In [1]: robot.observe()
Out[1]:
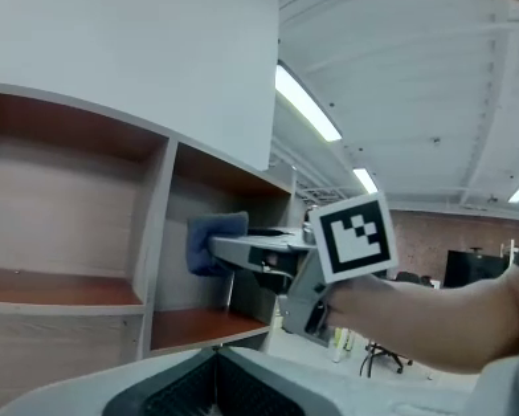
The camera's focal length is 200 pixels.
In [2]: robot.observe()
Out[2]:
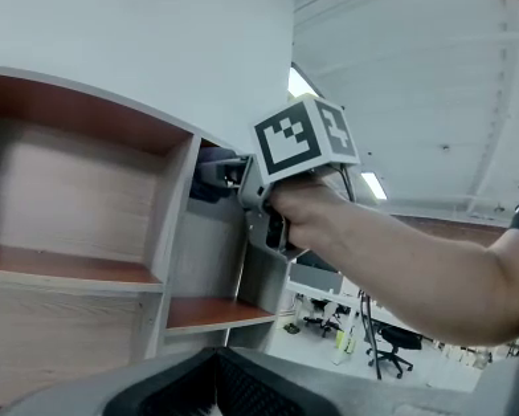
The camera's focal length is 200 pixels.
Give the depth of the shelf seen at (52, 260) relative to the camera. The shelf seen at (52, 260) sits about 6.8 in away.
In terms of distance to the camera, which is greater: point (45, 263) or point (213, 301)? That's point (213, 301).
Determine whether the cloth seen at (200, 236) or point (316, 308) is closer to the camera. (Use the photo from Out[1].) It looks like point (316, 308) is nearer.
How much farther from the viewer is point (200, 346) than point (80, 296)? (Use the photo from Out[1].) Point (200, 346) is farther by 3.3 in.
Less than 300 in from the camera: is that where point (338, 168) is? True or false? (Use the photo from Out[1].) true
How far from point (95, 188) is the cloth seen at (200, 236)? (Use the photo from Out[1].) Approximately 7.8 in.
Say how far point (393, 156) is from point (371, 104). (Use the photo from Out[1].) Estimated: 53.0 in.
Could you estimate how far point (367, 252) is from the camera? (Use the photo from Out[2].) About 7.1 in from the camera.
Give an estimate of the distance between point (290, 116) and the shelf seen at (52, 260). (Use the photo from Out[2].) Looks like 13.1 in.
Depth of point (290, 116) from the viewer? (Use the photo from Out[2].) 7.0 in.
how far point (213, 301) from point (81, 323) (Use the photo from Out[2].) ~10.6 in
